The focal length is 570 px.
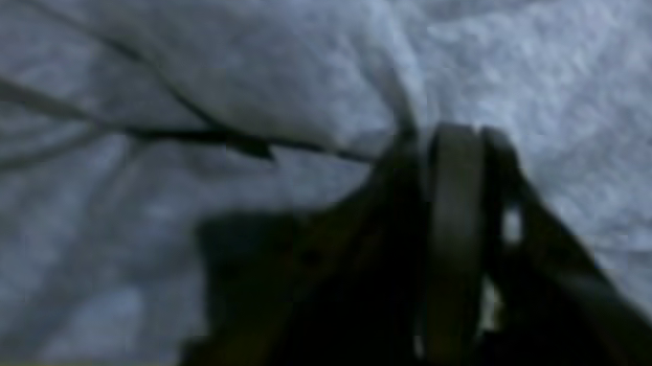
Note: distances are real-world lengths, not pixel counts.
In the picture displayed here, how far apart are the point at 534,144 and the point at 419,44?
33 millimetres

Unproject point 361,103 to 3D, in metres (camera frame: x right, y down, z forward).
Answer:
(0.008, -0.016, 0.118)

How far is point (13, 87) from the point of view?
12.6cm

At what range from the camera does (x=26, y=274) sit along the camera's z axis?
0.131 meters

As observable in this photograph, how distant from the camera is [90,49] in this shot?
0.125m

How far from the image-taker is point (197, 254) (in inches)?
5.06

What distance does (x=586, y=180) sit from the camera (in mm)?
122

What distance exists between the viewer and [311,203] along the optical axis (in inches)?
4.83

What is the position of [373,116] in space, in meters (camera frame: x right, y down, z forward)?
(0.010, -0.013, 0.118)

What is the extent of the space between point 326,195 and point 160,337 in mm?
48

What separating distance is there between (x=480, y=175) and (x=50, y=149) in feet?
0.289

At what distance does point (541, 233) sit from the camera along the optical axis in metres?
0.084

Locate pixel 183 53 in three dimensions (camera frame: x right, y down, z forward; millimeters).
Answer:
(-27, -25, 121)

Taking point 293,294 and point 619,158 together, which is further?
point 619,158

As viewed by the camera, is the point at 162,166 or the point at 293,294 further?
the point at 162,166

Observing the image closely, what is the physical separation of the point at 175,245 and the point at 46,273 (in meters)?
0.027

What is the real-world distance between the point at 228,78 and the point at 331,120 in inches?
0.85

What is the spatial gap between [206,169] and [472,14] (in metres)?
0.066

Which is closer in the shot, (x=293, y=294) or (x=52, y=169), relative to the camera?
(x=293, y=294)

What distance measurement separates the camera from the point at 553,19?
12.3 cm

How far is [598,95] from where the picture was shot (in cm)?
12.2
